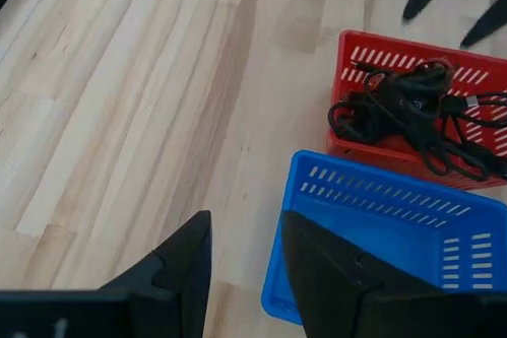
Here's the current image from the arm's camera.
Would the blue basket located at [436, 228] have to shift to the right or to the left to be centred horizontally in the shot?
left

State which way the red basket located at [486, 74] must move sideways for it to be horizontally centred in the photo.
left

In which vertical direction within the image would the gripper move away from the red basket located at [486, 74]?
down

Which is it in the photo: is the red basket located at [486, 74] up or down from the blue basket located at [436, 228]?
up

